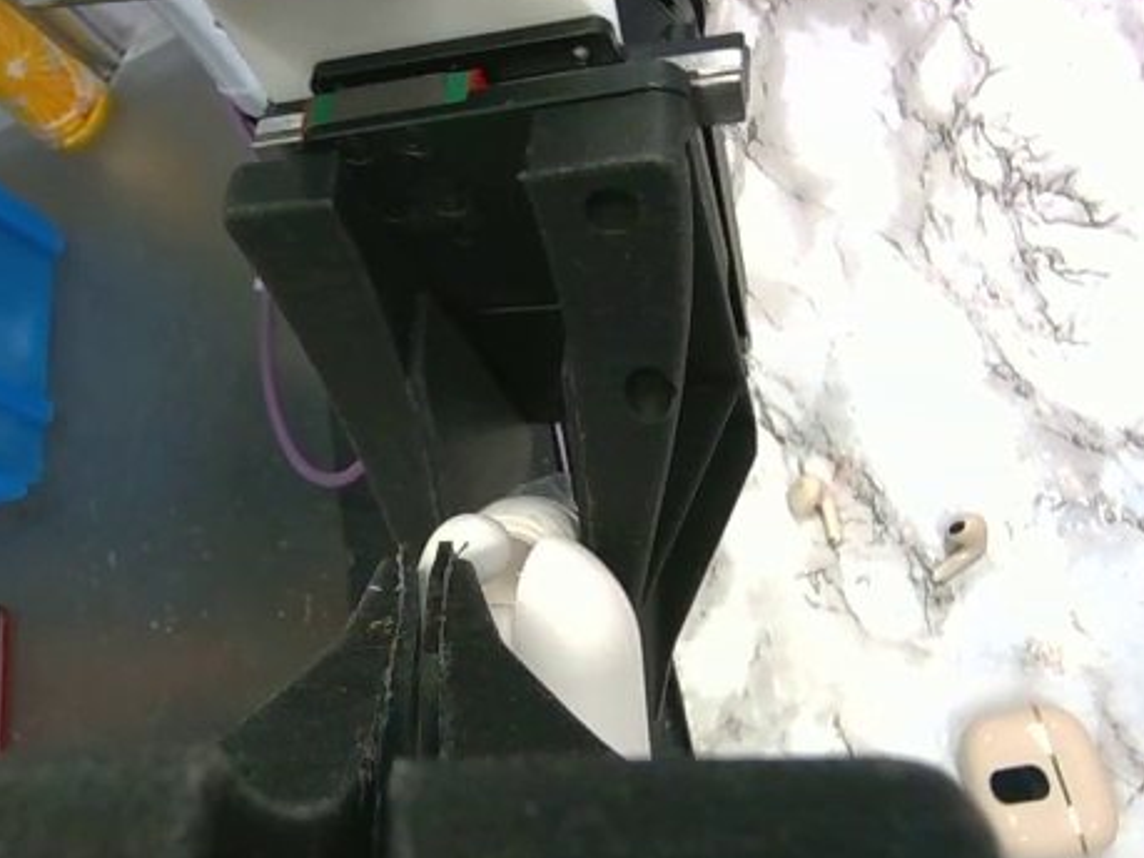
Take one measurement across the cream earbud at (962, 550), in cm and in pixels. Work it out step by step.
True size ≈ 2.8 cm
Opposite edges: (953, 578), (974, 514)
Apparent size = √((974 − 953)² + (578 − 514)²) = 67 px
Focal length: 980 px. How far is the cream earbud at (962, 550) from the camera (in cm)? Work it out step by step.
Distance = focal length × true size ÷ apparent size = 980 × 2.8 ÷ 67 = 41.0 cm
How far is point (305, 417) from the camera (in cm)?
56.3
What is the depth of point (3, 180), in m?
0.78
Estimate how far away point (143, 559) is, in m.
0.58
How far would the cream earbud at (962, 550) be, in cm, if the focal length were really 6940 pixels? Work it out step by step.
Distance = focal length × true size ÷ apparent size = 6940 × 2.8 ÷ 67 = 290.0 cm
